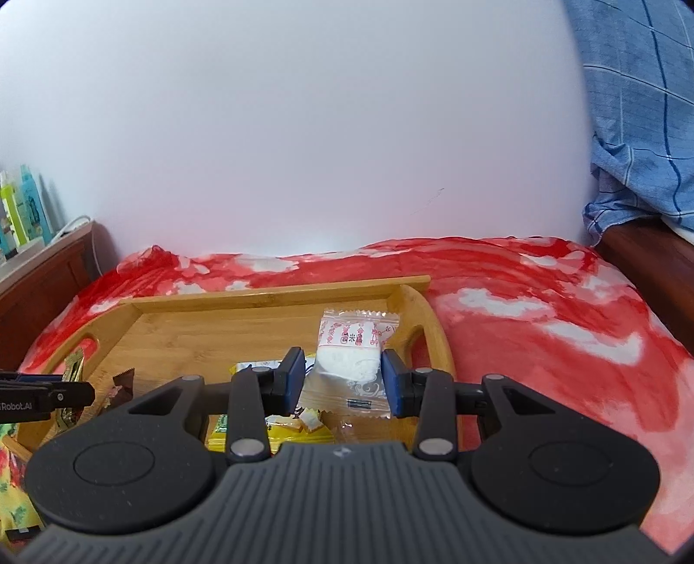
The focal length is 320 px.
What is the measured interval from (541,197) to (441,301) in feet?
0.94

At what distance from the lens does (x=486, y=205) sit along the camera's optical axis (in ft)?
1.50

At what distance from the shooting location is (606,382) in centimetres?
17.7

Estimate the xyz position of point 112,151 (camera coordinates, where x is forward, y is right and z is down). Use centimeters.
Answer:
(48.5, -45.6, -24.6)

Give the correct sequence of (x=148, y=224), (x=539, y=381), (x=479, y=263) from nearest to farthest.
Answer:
1. (x=539, y=381)
2. (x=479, y=263)
3. (x=148, y=224)

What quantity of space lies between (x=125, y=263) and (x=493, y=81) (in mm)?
726

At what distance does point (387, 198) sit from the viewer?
1.566ft

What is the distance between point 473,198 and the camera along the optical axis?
45.6cm

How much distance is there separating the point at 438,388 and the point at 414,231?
431mm

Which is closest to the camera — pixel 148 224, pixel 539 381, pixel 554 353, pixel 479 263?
pixel 539 381

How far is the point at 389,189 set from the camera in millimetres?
471

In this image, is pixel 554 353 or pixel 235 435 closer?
pixel 235 435

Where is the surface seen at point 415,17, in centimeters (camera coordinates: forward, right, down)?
(33.7, 10.1, -36.2)

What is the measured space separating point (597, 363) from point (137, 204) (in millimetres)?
733

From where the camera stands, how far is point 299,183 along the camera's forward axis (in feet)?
1.59

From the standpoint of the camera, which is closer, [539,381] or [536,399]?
[536,399]

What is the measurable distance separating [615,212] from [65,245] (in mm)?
964

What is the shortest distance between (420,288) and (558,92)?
1.261 feet

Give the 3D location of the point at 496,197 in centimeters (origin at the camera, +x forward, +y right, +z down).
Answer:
(44.8, 23.5, -12.0)

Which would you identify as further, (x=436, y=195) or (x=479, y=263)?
(x=436, y=195)

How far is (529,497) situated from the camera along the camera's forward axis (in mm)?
38

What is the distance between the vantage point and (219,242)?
55.2cm

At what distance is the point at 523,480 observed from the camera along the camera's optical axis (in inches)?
1.67
